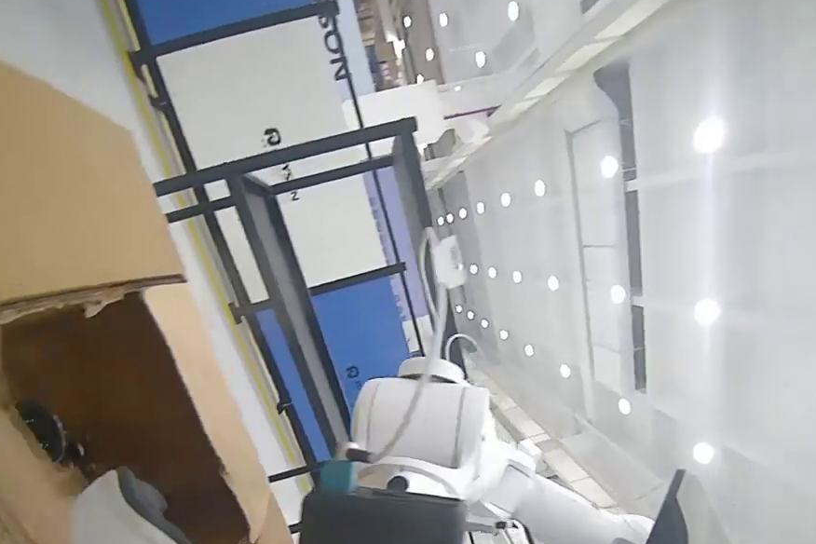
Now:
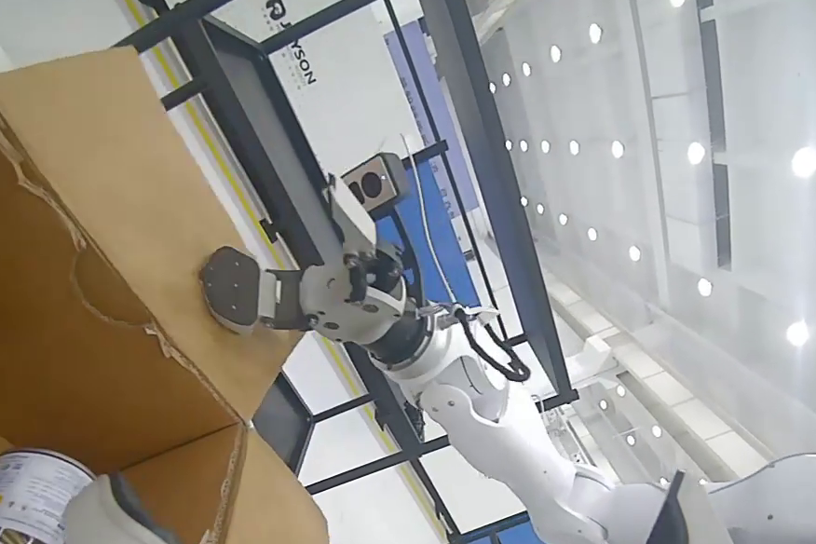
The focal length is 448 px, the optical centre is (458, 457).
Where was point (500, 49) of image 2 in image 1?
[459, 188]
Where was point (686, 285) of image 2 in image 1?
[609, 403]
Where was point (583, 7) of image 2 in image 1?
[531, 166]
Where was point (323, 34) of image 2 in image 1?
[314, 164]
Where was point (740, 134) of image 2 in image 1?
[654, 283]
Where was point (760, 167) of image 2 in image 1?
[668, 311]
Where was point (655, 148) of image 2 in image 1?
[584, 287]
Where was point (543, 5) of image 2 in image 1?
[500, 163]
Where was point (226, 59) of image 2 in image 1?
[251, 201]
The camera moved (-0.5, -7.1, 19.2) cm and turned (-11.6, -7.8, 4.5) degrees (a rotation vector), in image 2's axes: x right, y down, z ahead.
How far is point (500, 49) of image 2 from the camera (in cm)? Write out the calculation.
Match in image 1: (459, 188)
Lens distortion: too large to triangulate
Depth: about 527.5 cm
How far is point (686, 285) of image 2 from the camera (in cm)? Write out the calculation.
Match in image 1: (609, 403)
Lens distortion: small
With the camera's turn undone = (609, 403) rotated by (11.6, 7.8, -4.5) degrees = (682, 285)
Parallax in x = 682 - 686 = -4 px, too small to triangulate
Depth: about 543.9 cm
